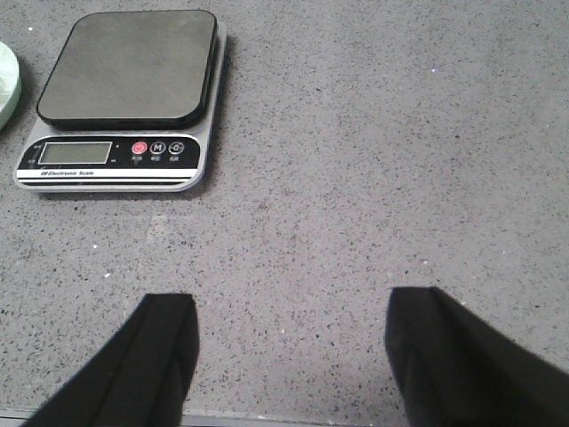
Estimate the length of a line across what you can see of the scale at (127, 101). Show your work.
Actual span ≈ 14.2 cm
Edges: (38, 101), (215, 101)
Apparent span = 215 - 38 = 177 px
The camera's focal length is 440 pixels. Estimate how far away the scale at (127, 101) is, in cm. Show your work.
Distance = focal length × actual span / apparent span = 440 × 14.2 / 177 = 35.3 cm
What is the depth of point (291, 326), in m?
0.281
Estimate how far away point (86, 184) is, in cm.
32.9
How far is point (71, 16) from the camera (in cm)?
48.9
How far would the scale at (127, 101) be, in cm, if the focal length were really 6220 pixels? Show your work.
Distance = focal length × actual span / apparent span = 6220 × 14.2 / 177 = 499.0 cm
